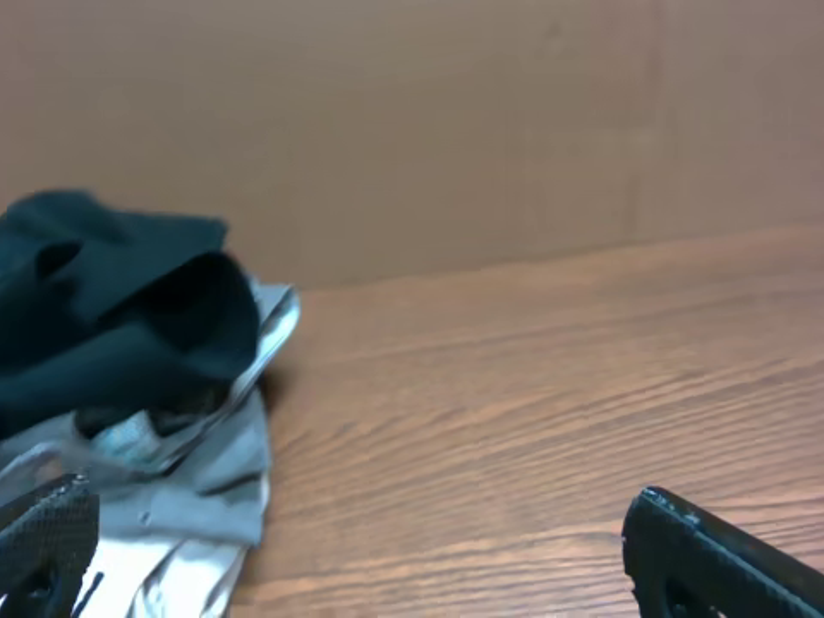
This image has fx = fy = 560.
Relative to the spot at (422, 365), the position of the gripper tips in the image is lower.
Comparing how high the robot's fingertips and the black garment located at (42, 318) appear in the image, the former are lower.
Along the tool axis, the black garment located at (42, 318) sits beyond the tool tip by 0.182 m.
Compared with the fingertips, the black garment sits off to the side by 0.166 m left.
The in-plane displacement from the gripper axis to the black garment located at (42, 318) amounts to 0.166 m left and 0.056 m down.
